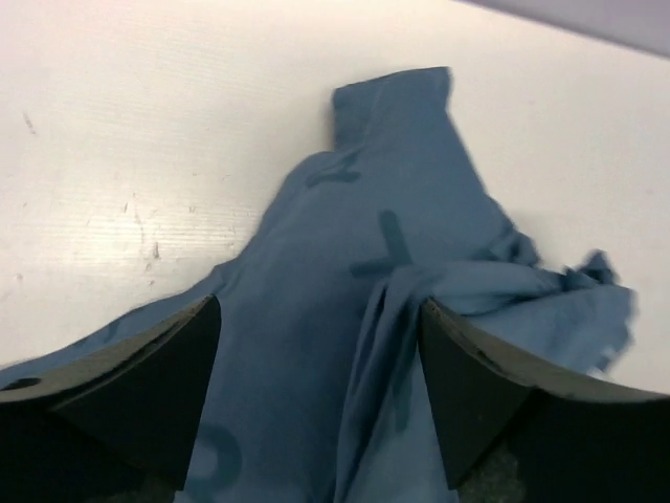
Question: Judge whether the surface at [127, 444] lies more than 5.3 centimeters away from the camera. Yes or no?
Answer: yes

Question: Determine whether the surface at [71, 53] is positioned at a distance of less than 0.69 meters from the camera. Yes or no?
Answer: yes

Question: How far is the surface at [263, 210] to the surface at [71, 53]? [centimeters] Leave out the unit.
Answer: 18.7

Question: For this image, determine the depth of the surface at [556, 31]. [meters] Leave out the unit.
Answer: 0.451

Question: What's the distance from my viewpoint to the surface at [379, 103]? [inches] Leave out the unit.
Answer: 13.9

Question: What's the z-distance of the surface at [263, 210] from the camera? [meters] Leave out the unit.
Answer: 0.353

